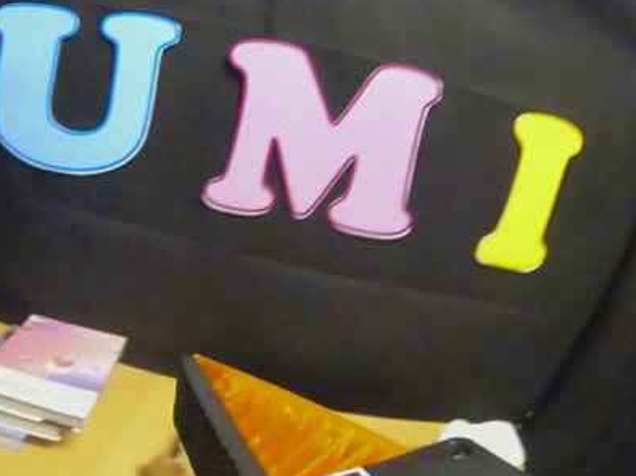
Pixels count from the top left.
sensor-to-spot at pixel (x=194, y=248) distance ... 90.2 centimetres
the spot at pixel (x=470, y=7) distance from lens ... 85.4 centimetres
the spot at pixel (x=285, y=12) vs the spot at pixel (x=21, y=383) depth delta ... 25.9 centimetres
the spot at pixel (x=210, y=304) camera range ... 93.1 centimetres
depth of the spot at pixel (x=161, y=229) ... 89.0 centimetres
